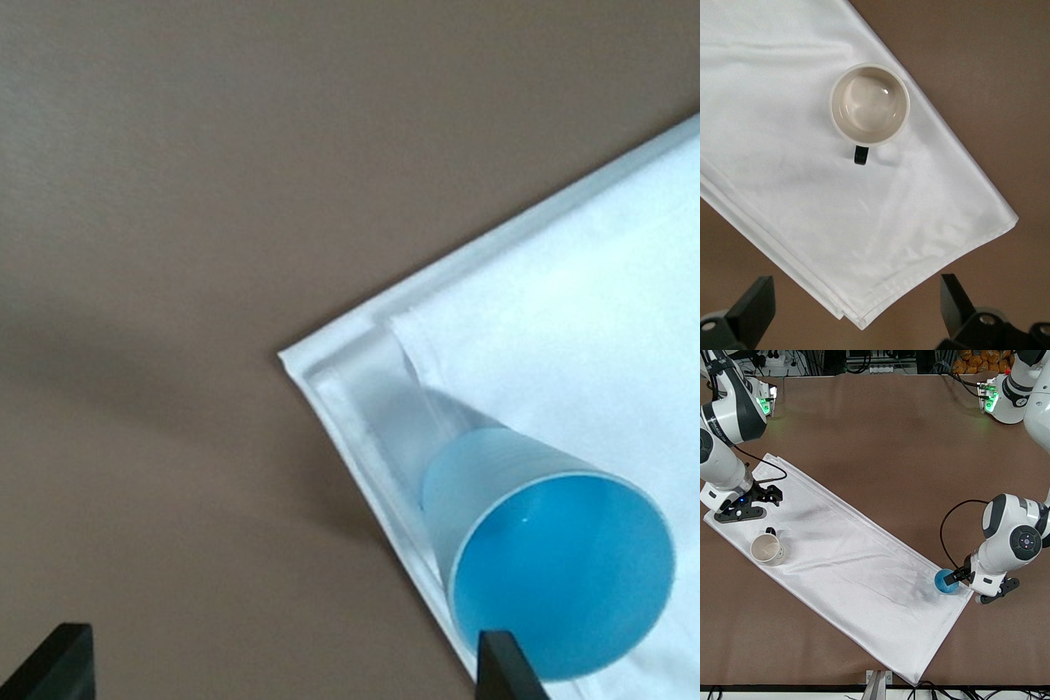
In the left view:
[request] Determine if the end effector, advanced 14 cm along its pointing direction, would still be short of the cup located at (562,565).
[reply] no
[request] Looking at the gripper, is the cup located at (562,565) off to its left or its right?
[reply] right
